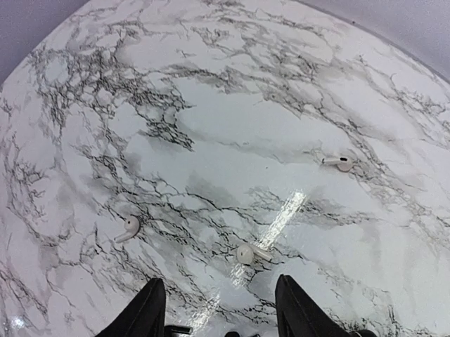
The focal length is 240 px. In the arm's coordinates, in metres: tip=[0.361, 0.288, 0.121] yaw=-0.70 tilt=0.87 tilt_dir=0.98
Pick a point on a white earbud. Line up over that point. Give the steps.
White earbud: at (131, 222)
Where the gripper would land: (237, 277)
Offset right in the picture ≈ -0.097 m
Offset up in the picture ≈ 0.047 m
Picture right, in the arm's axes = (cos(yaw), sin(yaw)) = (cos(-0.70), sin(-0.70)) = (0.765, -0.644)
Picture up, in the arm's axes = (-sin(yaw), cos(yaw)) = (0.644, 0.765)
Move = offset right * picture right + offset up * picture up = -0.097 * (0.765, -0.644) + 0.047 * (0.644, 0.765) = (-0.044, 0.098) m
New position = tip + move = (0.361, 0.288) + (-0.044, 0.098) = (0.317, 0.386) m
Distance to move = sqrt((-0.044)^2 + 0.098^2) = 0.107 m
Already lined up (within 0.02 m)? 0.107 >= 0.02, so no
